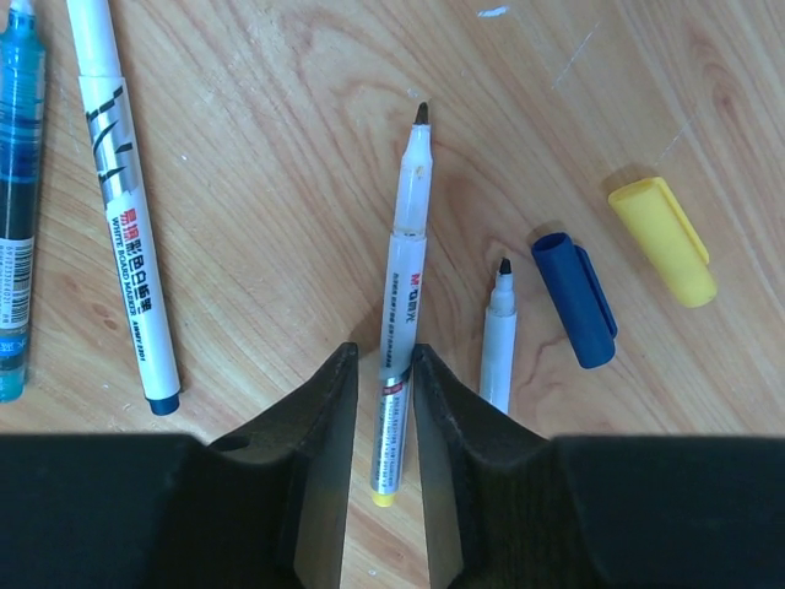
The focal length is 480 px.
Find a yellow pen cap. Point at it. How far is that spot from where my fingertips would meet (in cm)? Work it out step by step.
Where the fingertips would meet: pixel (368, 354), depth ≈ 14.9 cm
Yellow pen cap: pixel (647, 207), depth ≈ 12.2 cm
Ahead = object depth - fingertip depth = 12.2 - 14.9 = -2.7 cm
Right of the fingertips ≈ 7.3 cm
Down from the fingertips ≈ -4.1 cm
Straight-line distance = sqrt(ahead^2 + right^2 + down^2) = sqrt((-2.7)^2 + 7.3^2 + (-4.1)^2) = 8.8 cm
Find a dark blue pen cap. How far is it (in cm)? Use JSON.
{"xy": [577, 293], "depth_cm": 13.3}
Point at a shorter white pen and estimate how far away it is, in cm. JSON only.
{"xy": [499, 313], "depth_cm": 13.8}
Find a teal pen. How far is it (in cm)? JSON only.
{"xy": [22, 52], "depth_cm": 11.0}
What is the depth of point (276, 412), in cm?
9.0
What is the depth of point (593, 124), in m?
0.122
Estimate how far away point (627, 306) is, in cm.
14.5
